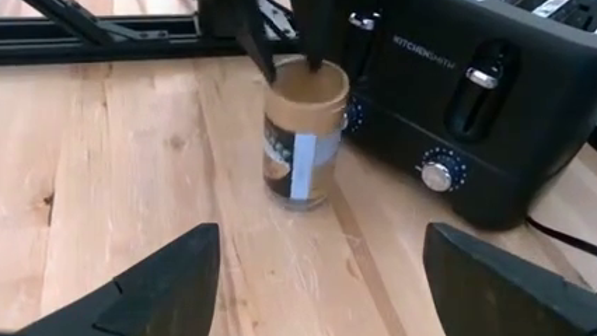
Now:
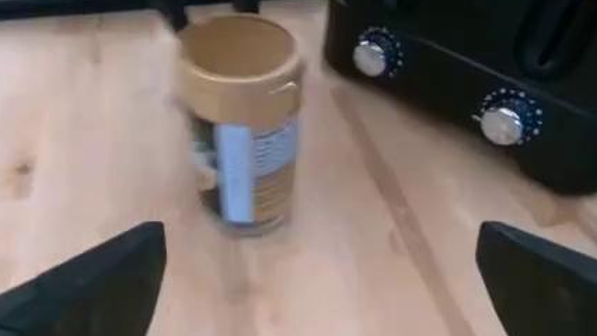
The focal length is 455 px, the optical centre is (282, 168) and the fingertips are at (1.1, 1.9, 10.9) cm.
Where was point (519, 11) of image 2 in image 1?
[447, 92]
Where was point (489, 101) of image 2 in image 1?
[427, 156]
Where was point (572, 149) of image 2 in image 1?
[488, 196]
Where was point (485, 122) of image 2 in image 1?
[424, 172]
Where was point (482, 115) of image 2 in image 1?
[422, 167]
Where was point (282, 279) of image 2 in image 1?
[261, 294]
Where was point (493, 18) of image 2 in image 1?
[430, 95]
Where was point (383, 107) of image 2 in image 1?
[347, 155]
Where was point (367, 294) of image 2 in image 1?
[328, 308]
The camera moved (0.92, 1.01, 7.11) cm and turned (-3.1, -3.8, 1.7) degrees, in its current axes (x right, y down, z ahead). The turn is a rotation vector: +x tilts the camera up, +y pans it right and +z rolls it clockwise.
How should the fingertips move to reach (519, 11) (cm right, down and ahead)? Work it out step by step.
Match in image 1: (447, 92)
Lens distortion: small
Corrected for the turn = (447, 92) rotated by (3.1, 3.8, -1.7) degrees = (481, 58)
Parallax in y = 58 − 11 = 47 px
Pixels from centre = 58 − 168 = -110 px
Depth = (focal length × move down − pixels from centre × move ahead) ÷ parallax = (455 × 1.01 − (-110) × 7.11) ÷ 47 = (459.55 − (-782.1)) ÷ 47 = 1241.65 ÷ 47 = 26.4 cm
Right of the camera ≈ 13.9 cm
Down from the camera ≈ -9.2 cm
Offset = (right, down, depth) − fingertips = (13.9, -9.2, 26.4) − (1.1, 1.9, 10.9) = (12.8, -11.1, 15.5) cm
Would the fingertips close on that exact spot? no
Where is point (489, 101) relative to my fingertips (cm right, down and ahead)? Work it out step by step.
Match in image 1: (427, 156)
Lens distortion: small, but the point shifts too little to triangulate reliably
Depth by eye ≈ 29.5 cm
Right of the camera ≈ 13.6 cm
Down from the camera ≈ -4.4 cm
Offset = (right, down, depth) − fingertips = (13.6, -4.4, 29.5) − (1.1, 1.9, 10.9) = (12.5, -6.3, 18.6) cm
Would the fingertips close on that exact spot? no
